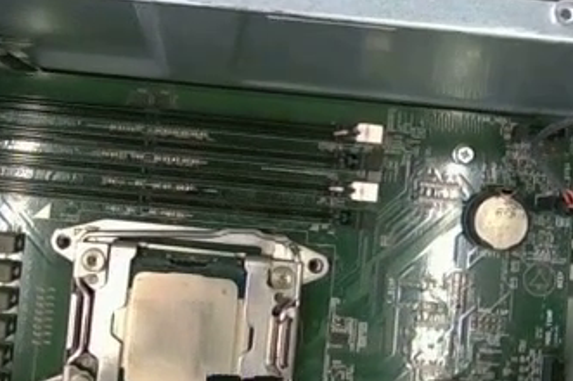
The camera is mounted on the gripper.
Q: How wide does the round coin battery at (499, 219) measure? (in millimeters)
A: I'd estimate 24 millimeters.
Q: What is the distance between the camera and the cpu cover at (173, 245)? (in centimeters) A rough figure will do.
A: 25 centimeters.
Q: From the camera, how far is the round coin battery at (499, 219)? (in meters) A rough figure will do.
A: It's roughly 0.25 meters from the lens.
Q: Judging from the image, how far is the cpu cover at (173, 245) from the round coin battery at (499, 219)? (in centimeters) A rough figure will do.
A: Estimated: 12 centimeters.
